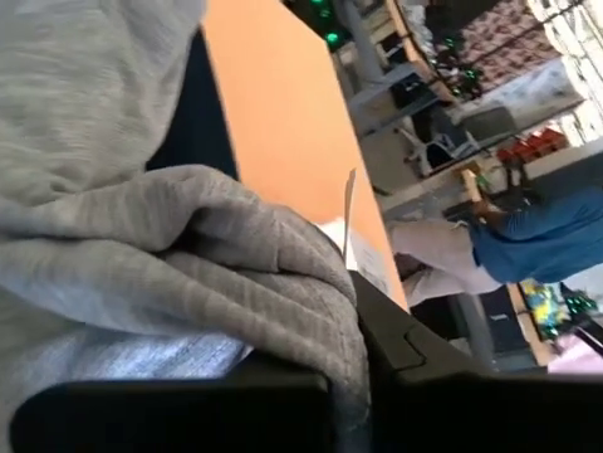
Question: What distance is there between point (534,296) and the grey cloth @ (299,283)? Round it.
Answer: 289 cm

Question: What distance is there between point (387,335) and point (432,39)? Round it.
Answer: 380 cm

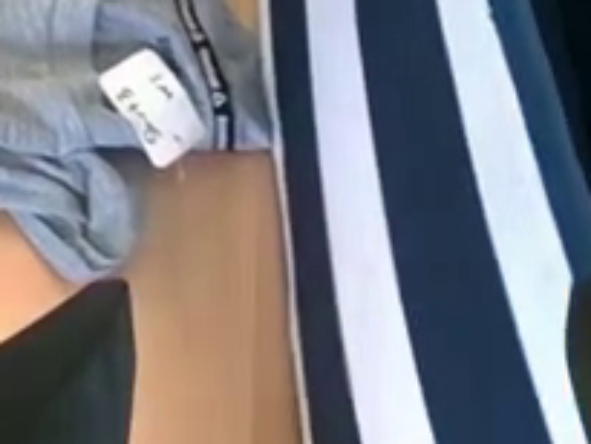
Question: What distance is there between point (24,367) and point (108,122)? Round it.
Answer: 33 cm

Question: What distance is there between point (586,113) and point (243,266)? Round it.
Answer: 24 cm

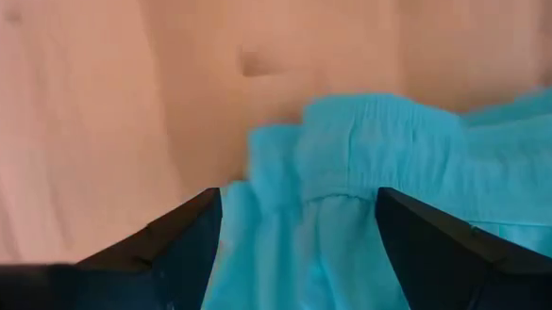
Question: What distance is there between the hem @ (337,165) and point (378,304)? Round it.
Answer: 5 cm

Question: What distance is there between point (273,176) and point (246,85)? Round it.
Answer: 6 cm

